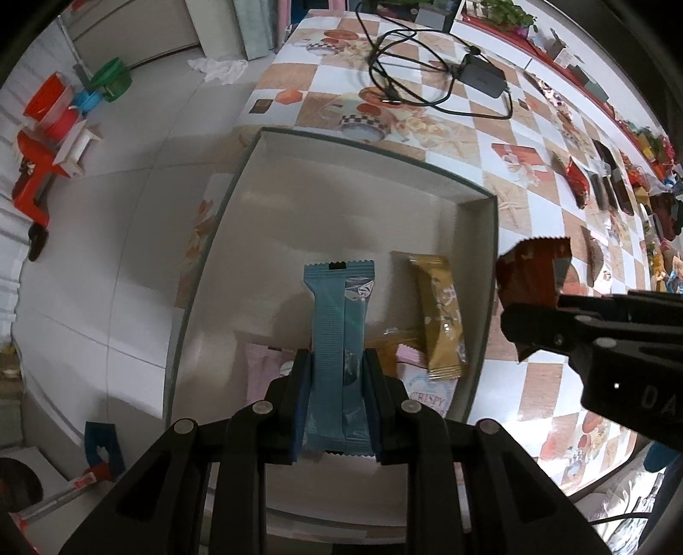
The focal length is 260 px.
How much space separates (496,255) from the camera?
175 mm

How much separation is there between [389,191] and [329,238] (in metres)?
0.068

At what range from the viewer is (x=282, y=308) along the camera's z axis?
19.1 centimetres

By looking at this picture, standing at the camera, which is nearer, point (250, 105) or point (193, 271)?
point (193, 271)

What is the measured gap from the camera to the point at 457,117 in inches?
9.26

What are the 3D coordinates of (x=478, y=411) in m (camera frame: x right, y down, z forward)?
(0.127, 0.107, 0.191)

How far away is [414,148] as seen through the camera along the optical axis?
0.730ft

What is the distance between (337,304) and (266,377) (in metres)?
0.088

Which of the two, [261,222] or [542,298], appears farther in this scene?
[261,222]

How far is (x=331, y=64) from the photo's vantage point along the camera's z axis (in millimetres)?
240

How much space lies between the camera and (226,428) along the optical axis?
7.1cm

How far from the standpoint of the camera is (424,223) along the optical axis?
209 mm

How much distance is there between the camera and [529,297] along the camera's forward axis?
0.099 metres

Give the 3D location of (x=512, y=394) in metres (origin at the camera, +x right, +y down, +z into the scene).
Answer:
(0.167, 0.098, 0.194)

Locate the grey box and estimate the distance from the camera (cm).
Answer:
(372, 149), 18.5 cm

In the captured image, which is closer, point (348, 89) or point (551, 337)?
point (551, 337)

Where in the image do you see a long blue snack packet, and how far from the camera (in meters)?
(338,337), 0.119 meters

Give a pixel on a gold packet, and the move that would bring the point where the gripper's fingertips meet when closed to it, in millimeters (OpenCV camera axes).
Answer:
[439, 315], offset (72, -18, 41)

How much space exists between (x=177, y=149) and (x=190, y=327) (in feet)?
3.477
